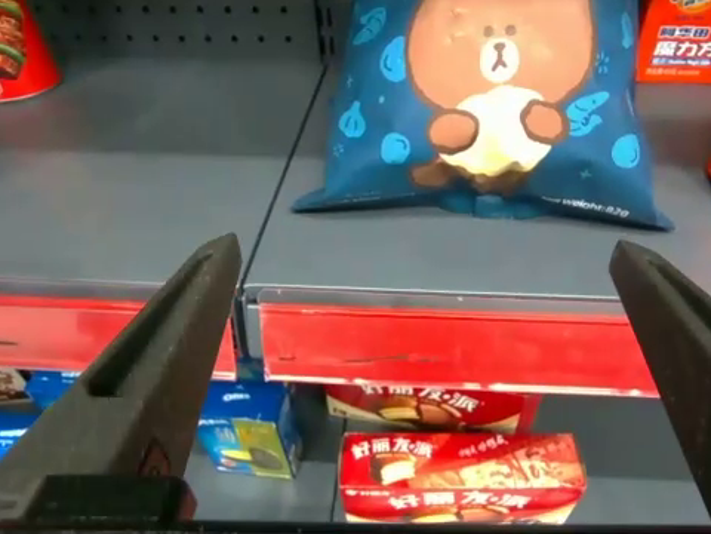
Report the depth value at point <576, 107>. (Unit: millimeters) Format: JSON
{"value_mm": 211}

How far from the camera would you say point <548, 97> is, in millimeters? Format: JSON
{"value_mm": 211}

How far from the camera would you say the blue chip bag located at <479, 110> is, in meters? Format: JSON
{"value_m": 0.217}

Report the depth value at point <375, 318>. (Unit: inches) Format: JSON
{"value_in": 9.1}

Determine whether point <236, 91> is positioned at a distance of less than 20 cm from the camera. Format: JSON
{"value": false}

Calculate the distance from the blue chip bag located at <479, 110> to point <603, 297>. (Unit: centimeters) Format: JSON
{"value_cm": 10.6}

